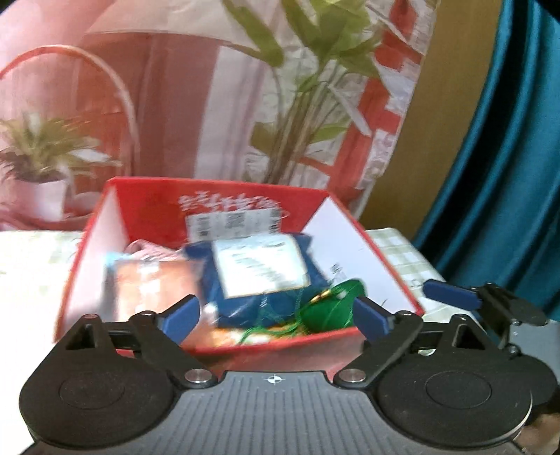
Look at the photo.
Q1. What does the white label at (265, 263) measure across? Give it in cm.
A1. Roughly 9.0 cm.

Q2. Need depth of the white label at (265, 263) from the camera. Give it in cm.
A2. The white label at (265, 263) sits about 27.0 cm away.

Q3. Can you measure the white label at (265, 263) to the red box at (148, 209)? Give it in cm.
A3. About 16.8 cm.

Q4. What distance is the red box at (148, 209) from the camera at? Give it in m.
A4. It's 0.307 m away.

